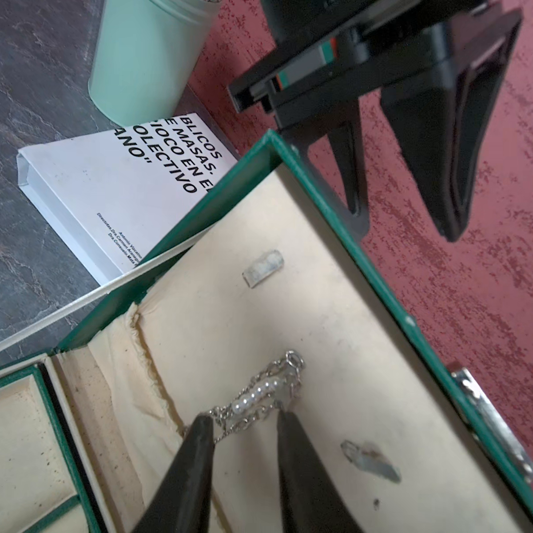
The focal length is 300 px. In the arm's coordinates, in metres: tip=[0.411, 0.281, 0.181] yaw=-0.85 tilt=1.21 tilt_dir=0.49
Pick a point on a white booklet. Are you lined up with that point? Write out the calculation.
White booklet: at (112, 185)
Going straight down, the gripper lands at: (152, 465)
Gap right in the image ≈ -0.069 m
Gap up in the image ≈ 0.193 m
Image right, in the arm's axes = (cos(yaw), sin(yaw)) = (cos(-0.85), sin(-0.85)) = (0.660, -0.751)
Image up, in the arm's axes = (-sin(yaw), cos(yaw)) = (0.751, 0.660)
Move = gap right * image right + gap up * image up = -0.069 * (0.660, -0.751) + 0.193 * (0.751, 0.660) = (0.099, 0.179) m
Target = tip + move = (0.411, 0.281) + (0.099, 0.179) = (0.510, 0.460) m
Distance to move = sqrt(0.099^2 + 0.179^2) = 0.205 m
Lined up (within 0.02 m)? 0.205 >= 0.02, so no
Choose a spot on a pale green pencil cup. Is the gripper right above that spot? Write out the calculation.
Pale green pencil cup: at (153, 34)
Going straight down, the gripper lands at: (152, 465)
Gap right in the image ≈ -0.083 m
Gap up in the image ≈ 0.323 m
Image right, in the arm's axes = (cos(yaw), sin(yaw)) = (cos(-0.85), sin(-0.85)) = (0.660, -0.751)
Image up, in the arm's axes = (-sin(yaw), cos(yaw)) = (0.751, 0.660)
Move = gap right * image right + gap up * image up = -0.083 * (0.660, -0.751) + 0.323 * (0.751, 0.660) = (0.188, 0.276) m
Target = tip + move = (0.411, 0.281) + (0.188, 0.276) = (0.599, 0.557) m
Distance to move = sqrt(0.188^2 + 0.276^2) = 0.334 m
Lined up (within 0.02 m)? 0.334 >= 0.02, so no
